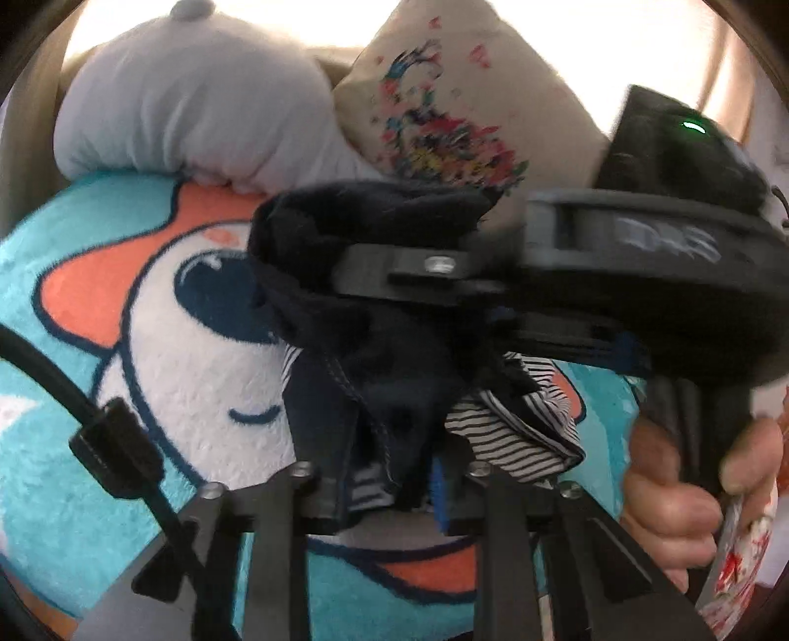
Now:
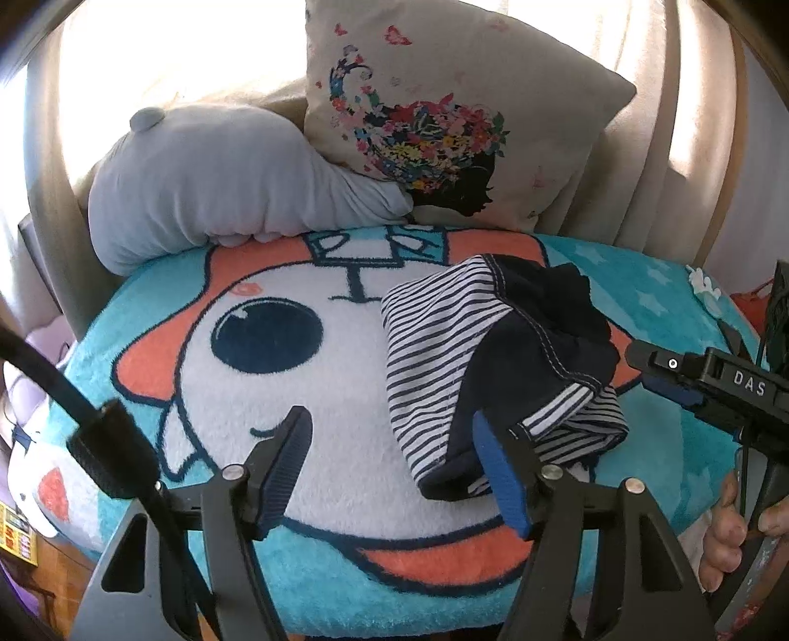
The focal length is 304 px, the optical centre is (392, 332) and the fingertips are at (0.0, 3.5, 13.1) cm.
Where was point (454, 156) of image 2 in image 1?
[469, 180]
